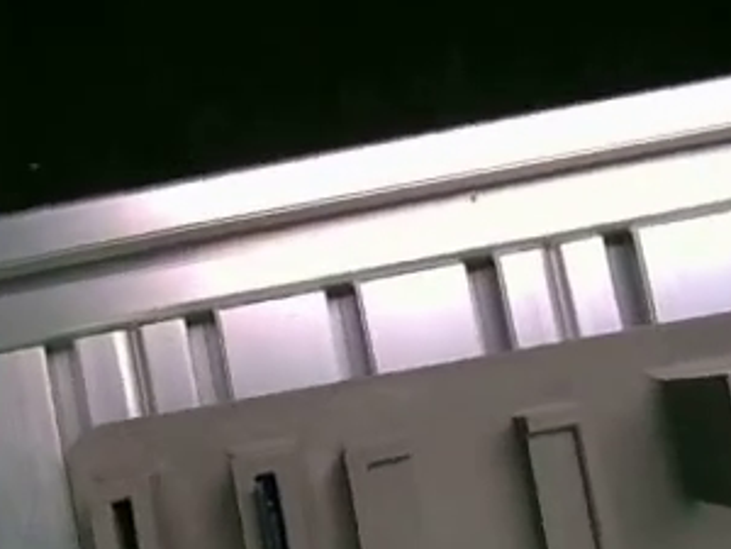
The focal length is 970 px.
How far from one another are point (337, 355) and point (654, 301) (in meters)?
0.09

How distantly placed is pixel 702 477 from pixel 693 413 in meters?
0.02

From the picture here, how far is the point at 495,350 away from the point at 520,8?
90.4cm

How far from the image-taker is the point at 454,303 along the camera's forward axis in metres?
0.27

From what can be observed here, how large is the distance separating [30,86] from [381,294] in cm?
88.9

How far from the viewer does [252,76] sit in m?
1.07

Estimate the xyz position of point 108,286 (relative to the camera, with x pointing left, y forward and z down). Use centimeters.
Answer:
(7.1, 26.2, 0.3)

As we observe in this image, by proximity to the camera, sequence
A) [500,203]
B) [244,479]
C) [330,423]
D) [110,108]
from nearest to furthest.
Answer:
[244,479], [330,423], [500,203], [110,108]

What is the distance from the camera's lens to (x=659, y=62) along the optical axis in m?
1.11

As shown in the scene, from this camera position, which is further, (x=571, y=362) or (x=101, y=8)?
(x=101, y=8)

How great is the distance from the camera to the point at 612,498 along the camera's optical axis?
0.26 meters

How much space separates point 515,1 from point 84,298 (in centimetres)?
93.6

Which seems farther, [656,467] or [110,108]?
[110,108]

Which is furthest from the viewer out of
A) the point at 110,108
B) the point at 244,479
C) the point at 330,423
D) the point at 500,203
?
the point at 110,108

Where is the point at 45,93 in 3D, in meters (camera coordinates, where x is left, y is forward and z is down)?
(0.351, 1.047, -0.197)

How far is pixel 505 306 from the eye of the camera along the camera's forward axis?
0.27m

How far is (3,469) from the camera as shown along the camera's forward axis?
253mm

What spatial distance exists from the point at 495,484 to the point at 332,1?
0.91m

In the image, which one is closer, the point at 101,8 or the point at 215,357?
the point at 215,357

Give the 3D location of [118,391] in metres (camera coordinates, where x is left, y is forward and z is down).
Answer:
(0.068, 0.258, 0.032)

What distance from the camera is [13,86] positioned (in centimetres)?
104.7

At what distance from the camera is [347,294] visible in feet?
0.89

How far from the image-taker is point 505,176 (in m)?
0.28
